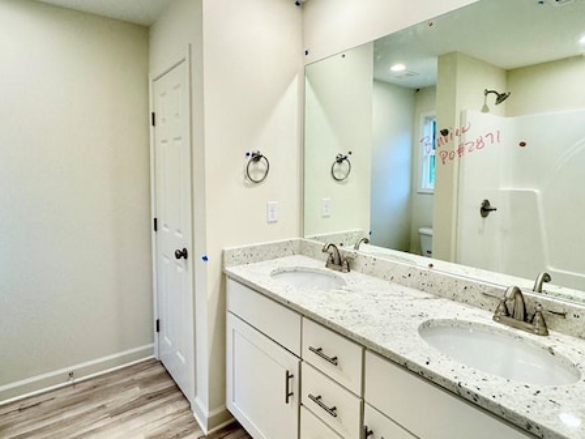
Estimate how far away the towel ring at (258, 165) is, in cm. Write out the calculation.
Opposite edges: (257, 150), (257, 184)
Actual size ≈ 19.8 cm
Size in the image = 184 - 150 = 34 px
Focal length ≈ 340 px
Distance from the camera = focal length · actual size / size in the image = 340 · 19.8 / 34 = 198.0 cm
